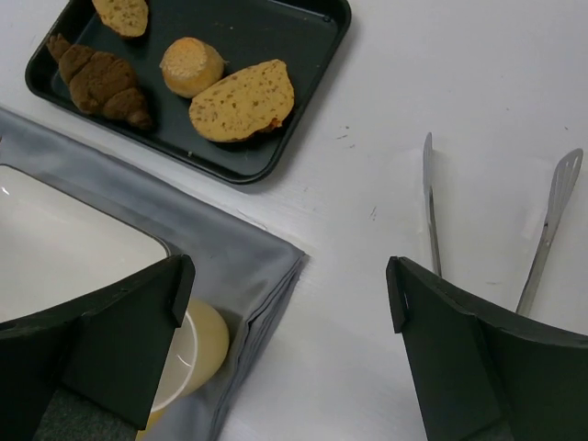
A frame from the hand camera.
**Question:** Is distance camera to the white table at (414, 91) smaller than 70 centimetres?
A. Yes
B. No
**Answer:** A

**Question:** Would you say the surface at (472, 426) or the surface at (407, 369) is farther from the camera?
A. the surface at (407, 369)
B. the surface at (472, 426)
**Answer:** A

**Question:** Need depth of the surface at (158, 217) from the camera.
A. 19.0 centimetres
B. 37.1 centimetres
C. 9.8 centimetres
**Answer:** B

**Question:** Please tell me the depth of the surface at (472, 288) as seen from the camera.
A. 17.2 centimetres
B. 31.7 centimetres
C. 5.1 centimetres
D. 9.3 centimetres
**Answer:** B

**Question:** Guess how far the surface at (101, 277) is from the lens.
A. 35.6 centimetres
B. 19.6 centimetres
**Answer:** A

